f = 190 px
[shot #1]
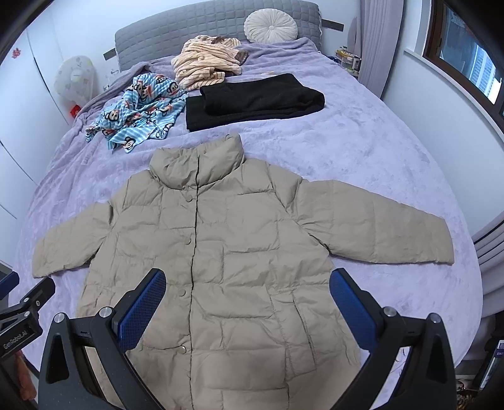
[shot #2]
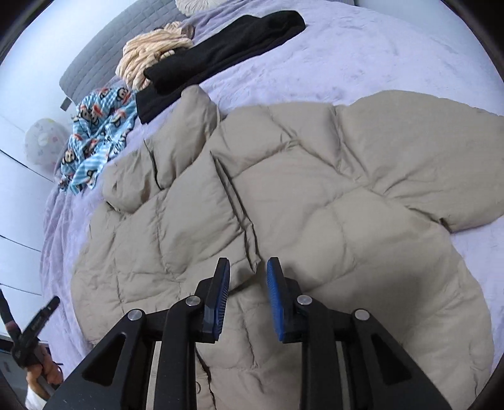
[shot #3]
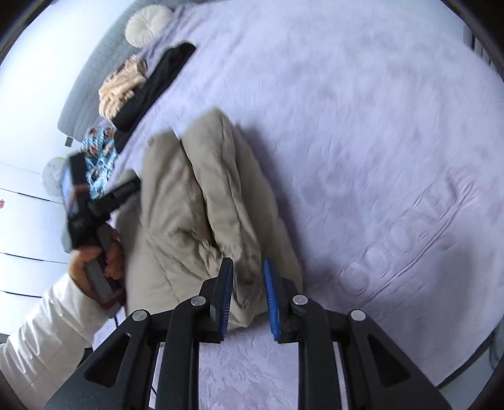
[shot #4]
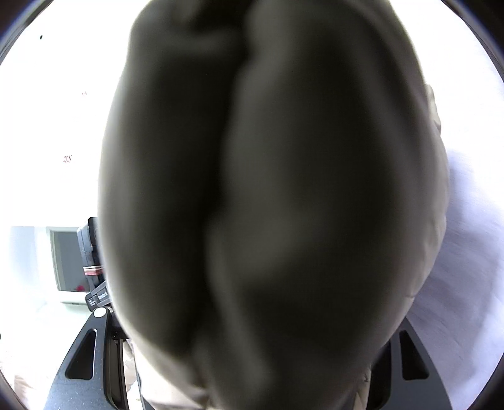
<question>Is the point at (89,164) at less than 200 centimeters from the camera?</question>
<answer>yes</answer>
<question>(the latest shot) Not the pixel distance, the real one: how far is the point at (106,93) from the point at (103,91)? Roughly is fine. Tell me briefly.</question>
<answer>roughly 5 centimeters</answer>
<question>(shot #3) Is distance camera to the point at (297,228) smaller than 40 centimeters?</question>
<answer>yes</answer>
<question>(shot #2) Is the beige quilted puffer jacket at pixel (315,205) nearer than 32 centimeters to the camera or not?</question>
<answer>yes</answer>
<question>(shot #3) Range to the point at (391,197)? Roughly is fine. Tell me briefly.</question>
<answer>Depth: 14 centimeters.</answer>
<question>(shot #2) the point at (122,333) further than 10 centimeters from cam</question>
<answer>no</answer>
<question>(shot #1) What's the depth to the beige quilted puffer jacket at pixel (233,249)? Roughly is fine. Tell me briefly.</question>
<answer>Roughly 35 centimeters from the viewpoint.</answer>
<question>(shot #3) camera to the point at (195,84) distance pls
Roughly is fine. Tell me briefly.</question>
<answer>39 centimeters from the camera.</answer>
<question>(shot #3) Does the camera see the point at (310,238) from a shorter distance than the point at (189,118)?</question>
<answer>yes</answer>
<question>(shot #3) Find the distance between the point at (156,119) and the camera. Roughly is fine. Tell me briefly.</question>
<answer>48 centimeters from the camera.</answer>
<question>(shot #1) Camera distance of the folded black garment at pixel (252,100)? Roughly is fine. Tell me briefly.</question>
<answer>That's 58 centimeters.</answer>
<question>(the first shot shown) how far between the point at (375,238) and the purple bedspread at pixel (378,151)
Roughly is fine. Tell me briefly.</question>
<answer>Approximately 31 centimeters.</answer>
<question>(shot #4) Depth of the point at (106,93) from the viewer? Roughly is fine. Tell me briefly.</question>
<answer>The depth is 115 centimeters.</answer>
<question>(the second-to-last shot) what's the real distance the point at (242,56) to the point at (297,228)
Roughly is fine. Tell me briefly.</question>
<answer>About 36 centimeters, straight-line.</answer>
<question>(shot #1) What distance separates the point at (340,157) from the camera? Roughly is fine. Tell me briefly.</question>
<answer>That's 45 centimeters.</answer>
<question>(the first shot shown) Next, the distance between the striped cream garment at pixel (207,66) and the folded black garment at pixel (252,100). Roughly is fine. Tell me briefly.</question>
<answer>Best guess: 37 centimeters.</answer>
